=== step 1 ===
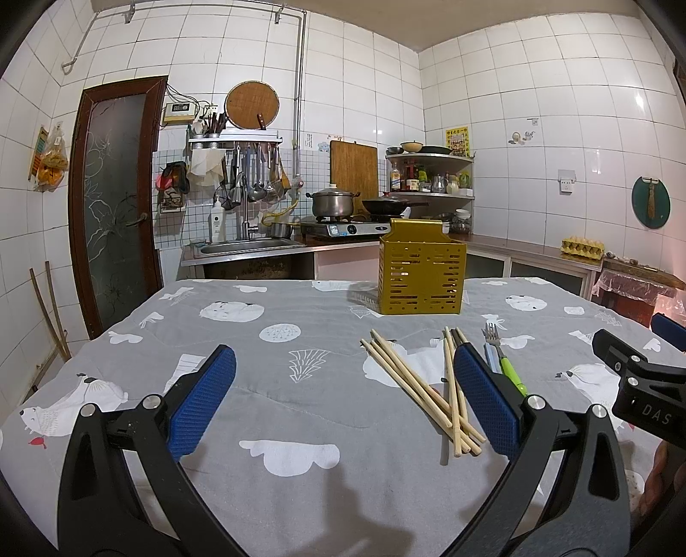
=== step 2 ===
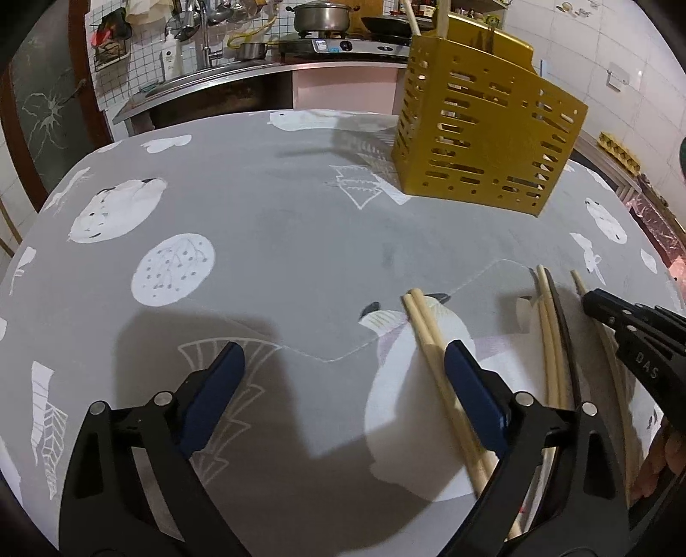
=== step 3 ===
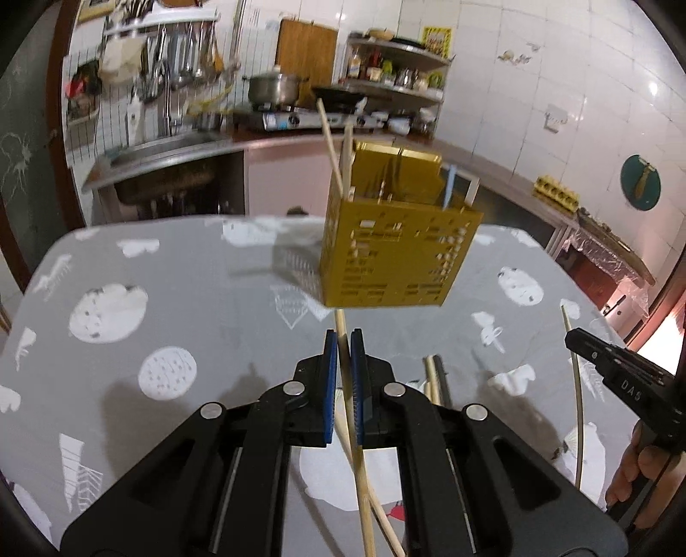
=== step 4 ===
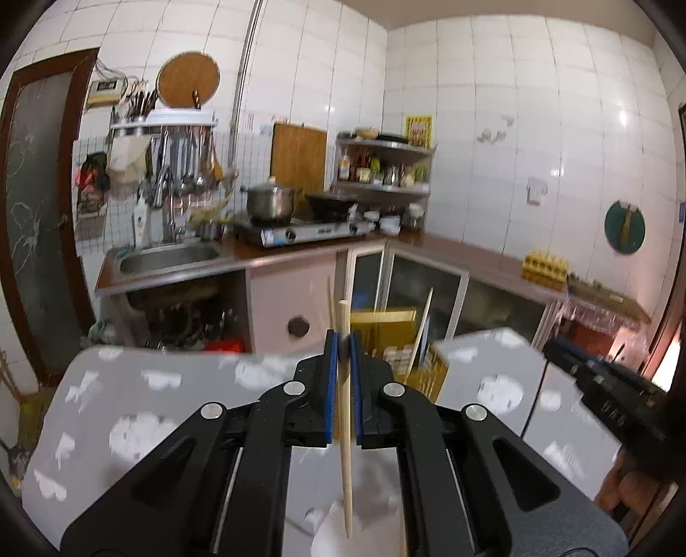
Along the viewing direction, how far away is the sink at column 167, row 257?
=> 0.96 m
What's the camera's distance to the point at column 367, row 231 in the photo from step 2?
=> 0.17 m
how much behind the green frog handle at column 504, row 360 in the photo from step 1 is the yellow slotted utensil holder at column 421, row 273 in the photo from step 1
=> 0.16 m
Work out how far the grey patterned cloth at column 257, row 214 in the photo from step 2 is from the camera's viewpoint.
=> 0.17 m
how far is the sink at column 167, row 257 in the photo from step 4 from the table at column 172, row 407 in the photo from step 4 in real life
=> 0.86 m
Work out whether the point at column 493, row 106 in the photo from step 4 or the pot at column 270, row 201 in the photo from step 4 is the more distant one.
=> The point at column 493, row 106 in the photo from step 4
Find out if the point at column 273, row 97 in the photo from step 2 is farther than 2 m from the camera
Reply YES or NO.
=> NO
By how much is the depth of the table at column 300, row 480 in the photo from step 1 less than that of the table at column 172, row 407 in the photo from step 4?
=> 0.16 m
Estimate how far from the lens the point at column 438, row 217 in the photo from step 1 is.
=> 2.21 m
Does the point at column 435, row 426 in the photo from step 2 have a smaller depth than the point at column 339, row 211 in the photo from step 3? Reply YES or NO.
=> YES
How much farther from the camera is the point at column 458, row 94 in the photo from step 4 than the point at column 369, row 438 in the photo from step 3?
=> 1.48 m
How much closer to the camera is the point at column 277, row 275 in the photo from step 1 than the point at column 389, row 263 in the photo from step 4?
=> 0.37 m
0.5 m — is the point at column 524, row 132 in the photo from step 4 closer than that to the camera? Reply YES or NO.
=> NO
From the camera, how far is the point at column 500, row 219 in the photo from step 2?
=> 0.20 m
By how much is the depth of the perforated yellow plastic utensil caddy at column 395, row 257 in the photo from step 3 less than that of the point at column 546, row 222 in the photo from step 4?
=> 1.07 m
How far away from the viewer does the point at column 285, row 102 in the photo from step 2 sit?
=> 0.82 m
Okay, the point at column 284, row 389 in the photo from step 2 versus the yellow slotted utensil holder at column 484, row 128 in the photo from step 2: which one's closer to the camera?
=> The point at column 284, row 389 in the photo from step 2
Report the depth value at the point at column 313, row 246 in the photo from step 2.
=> 0.16 m
